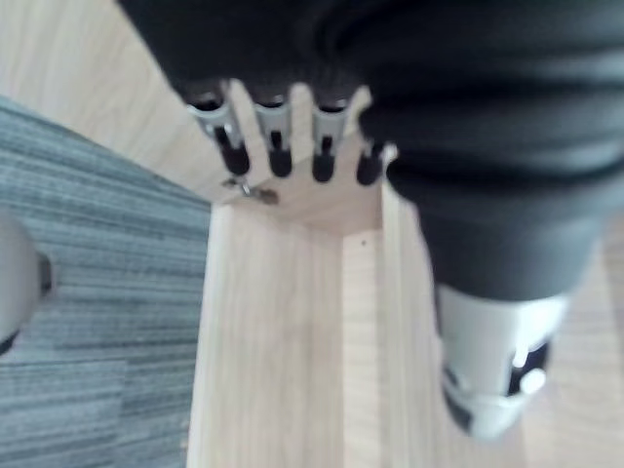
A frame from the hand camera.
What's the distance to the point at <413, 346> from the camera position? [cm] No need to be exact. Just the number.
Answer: 29
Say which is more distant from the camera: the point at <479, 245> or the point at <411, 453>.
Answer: point at <411, 453>
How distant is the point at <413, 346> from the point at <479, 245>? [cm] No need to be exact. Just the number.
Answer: 29
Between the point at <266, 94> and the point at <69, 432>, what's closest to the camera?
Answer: point at <266, 94>
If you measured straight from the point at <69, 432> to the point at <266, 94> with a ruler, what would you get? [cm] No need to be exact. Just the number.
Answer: 61
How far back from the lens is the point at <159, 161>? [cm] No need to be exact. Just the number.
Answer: 49
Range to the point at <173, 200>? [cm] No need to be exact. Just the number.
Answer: 60
